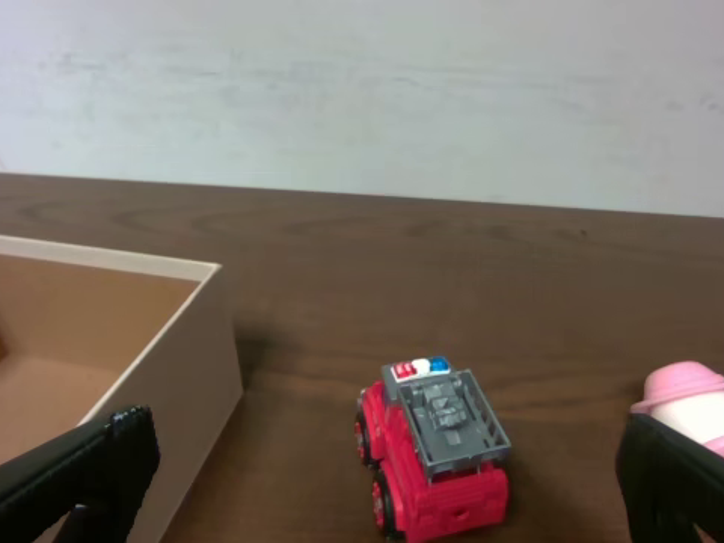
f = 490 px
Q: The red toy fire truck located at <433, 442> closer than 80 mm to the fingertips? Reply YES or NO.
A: NO
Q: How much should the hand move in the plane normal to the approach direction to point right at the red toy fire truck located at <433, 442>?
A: right 24 mm, down 92 mm
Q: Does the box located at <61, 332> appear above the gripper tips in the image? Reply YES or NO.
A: YES
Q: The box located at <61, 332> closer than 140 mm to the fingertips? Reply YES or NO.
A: NO
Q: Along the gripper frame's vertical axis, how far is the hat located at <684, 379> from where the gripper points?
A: down 108 mm
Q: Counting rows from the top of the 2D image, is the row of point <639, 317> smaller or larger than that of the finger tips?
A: smaller
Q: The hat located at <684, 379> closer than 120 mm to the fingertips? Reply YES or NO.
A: NO
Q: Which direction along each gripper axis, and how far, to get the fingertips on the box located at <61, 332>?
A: left 221 mm, down 107 mm, forward 213 mm
